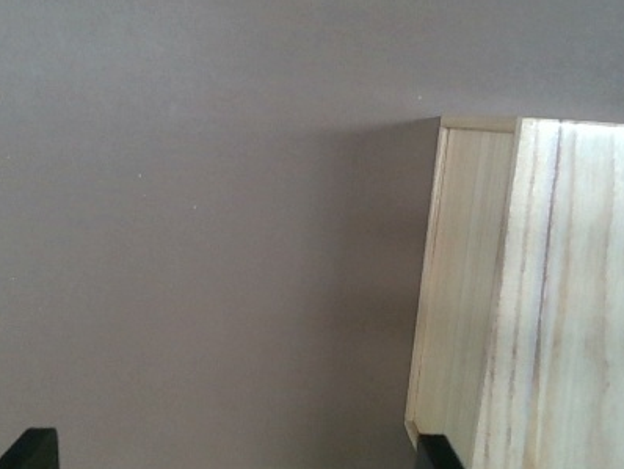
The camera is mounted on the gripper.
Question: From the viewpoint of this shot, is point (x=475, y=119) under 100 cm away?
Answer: Yep.

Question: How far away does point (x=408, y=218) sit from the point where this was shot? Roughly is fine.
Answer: Close to 65 cm.

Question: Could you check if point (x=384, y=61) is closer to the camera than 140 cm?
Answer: Yep.

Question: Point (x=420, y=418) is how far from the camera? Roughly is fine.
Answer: 64 cm or so.

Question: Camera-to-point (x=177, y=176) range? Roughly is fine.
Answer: Somewhere near 63 cm.

